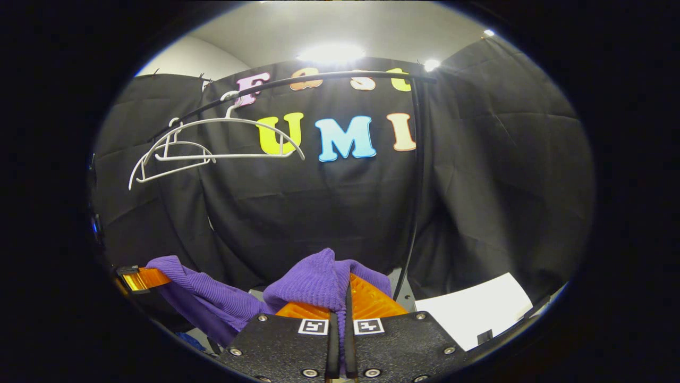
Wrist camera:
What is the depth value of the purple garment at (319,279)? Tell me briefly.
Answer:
Its depth is about 11.1 cm.
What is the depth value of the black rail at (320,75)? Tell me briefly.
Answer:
Its depth is about 27.6 cm.
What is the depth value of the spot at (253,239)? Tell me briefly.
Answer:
Its depth is about 105.3 cm.
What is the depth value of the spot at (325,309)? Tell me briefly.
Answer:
Its depth is about 8.4 cm.
